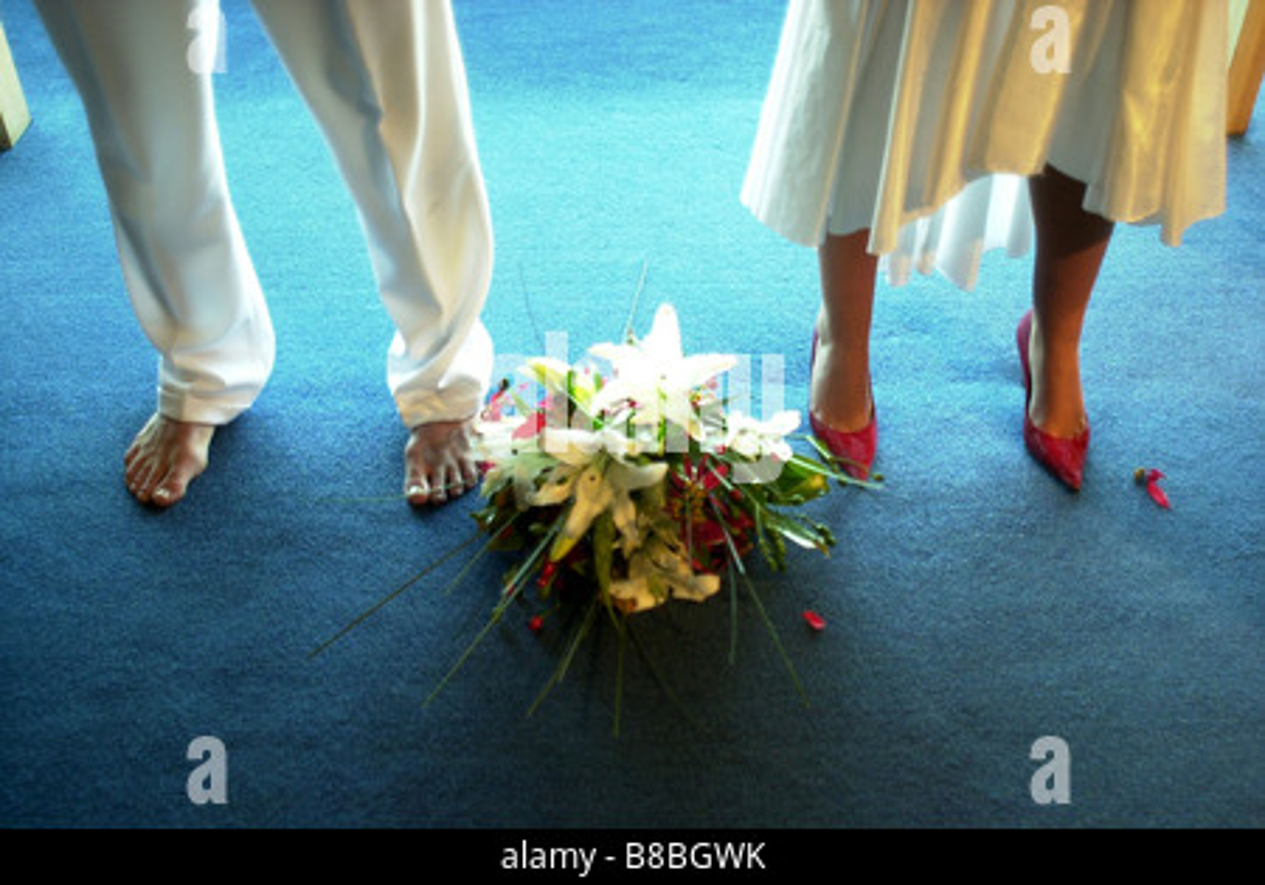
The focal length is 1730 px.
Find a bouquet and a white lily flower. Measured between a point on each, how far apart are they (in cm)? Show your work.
Bouquet: pixel (636, 487), depth: about 172.6 cm
White lily flower: pixel (659, 375), depth: about 178.2 cm
Difference across the image: about 11.7 cm
Depth difference = 178.2 - 172.6 = 5.6 cm
Distance = sqrt(difference across the image^2 + depth difference^2) = sqrt(11.7^2 + 5.6^2) = 13.0 cm
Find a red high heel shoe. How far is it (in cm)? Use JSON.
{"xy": [1041, 439], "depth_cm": 199.4}
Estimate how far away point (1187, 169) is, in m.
1.762
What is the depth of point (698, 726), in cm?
172.4
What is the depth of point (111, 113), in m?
1.745
